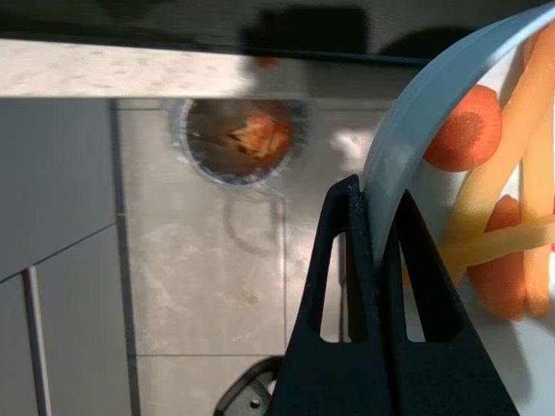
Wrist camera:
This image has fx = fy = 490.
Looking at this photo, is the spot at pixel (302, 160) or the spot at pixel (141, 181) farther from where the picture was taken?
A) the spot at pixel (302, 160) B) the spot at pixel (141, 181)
B)
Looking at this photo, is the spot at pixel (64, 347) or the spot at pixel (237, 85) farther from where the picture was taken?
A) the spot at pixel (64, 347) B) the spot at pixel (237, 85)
A)
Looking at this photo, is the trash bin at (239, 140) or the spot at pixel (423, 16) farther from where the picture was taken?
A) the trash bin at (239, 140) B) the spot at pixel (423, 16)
A)
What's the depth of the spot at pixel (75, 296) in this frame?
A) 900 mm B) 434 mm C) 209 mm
A)
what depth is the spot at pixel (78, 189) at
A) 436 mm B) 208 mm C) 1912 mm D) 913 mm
D)
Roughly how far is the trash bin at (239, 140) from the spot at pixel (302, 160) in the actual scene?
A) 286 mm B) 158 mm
B)
